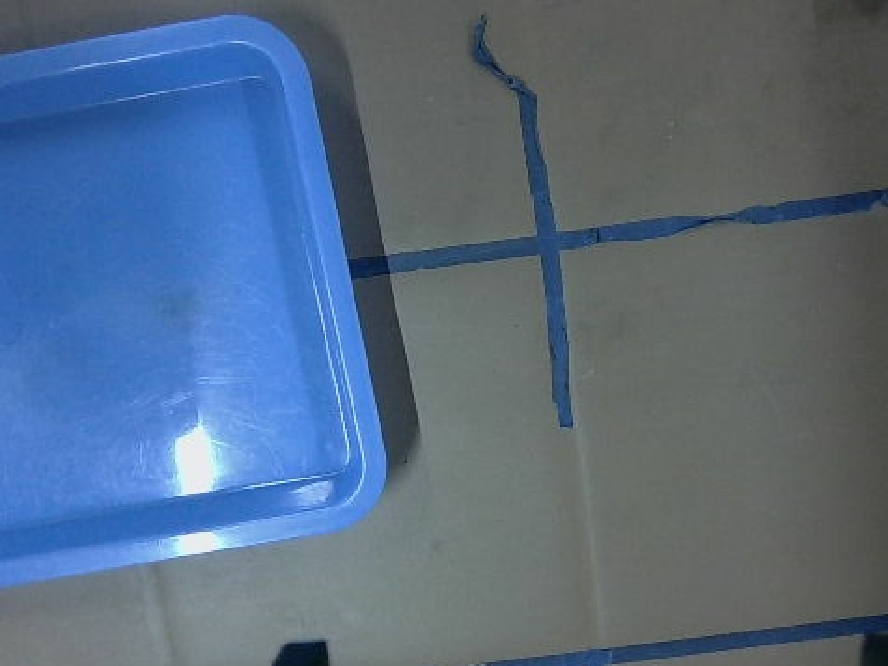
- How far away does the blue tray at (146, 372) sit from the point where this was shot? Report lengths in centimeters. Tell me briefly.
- Estimated at 47.6 centimetres.
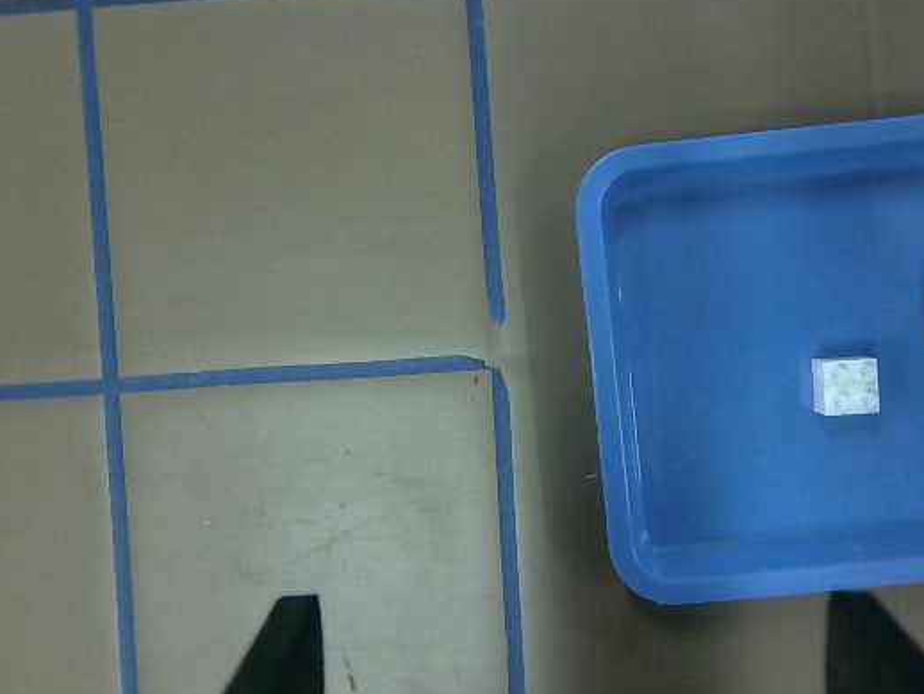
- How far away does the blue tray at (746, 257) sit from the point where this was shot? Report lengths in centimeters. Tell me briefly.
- Estimated at 50.6 centimetres.
